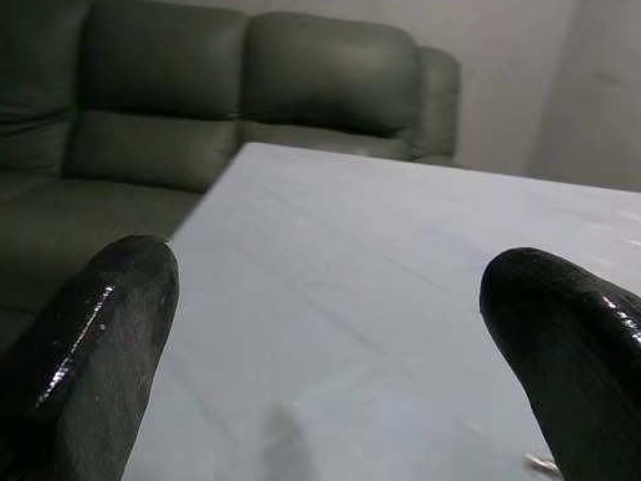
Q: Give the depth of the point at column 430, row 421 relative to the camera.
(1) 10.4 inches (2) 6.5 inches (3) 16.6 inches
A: (1)
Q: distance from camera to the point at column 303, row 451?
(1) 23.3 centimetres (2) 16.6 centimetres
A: (1)
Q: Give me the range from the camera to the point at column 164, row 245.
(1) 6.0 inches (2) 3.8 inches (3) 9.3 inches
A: (2)
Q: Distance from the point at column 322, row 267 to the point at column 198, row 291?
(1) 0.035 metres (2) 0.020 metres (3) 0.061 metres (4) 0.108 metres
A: (4)
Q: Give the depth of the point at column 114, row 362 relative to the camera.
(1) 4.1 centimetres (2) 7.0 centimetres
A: (2)
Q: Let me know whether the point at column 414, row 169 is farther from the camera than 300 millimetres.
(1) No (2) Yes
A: (2)
